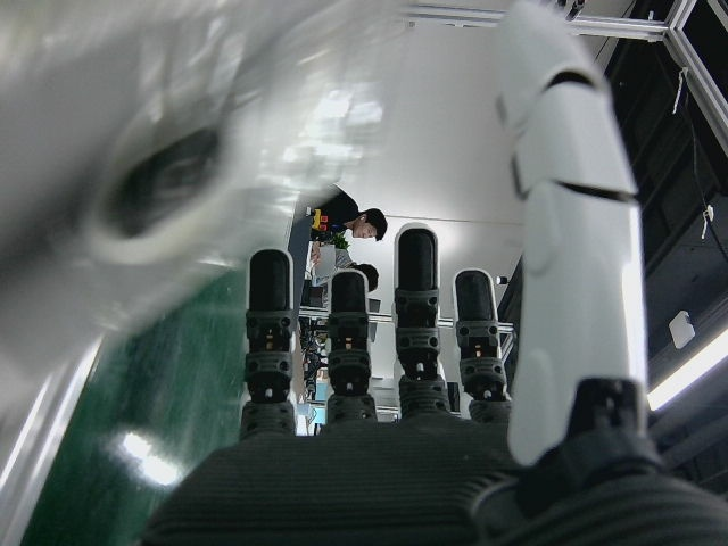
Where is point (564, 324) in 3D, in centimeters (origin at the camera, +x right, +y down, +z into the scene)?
(3.5, 0.9, 9.4)

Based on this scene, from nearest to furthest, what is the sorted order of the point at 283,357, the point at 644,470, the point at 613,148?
1. the point at 644,470
2. the point at 613,148
3. the point at 283,357

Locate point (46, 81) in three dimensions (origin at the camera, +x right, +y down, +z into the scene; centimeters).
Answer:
(-10.3, -6.3, 16.9)

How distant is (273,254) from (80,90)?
0.091 m

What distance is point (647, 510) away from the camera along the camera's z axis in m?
0.075

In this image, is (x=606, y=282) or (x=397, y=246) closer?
(x=606, y=282)

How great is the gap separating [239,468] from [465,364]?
0.125m

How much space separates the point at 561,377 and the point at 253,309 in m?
0.145

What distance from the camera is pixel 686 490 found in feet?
0.258

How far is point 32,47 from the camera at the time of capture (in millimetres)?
162

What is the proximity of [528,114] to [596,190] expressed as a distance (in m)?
0.024

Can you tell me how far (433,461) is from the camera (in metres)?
0.099

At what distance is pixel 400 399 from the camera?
195 millimetres

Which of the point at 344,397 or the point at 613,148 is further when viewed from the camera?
the point at 344,397

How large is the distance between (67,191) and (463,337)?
0.158 m

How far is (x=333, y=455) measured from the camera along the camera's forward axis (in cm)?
10.2

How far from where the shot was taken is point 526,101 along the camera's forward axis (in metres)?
0.113

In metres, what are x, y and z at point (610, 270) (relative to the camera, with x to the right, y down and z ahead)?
(0.043, -0.001, 0.094)

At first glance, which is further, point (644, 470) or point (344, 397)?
point (344, 397)

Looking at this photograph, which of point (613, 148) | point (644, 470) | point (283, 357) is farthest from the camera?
point (283, 357)

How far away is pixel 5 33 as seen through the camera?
15.1 centimetres

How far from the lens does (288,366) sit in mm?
204

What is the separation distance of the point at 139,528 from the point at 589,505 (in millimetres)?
250
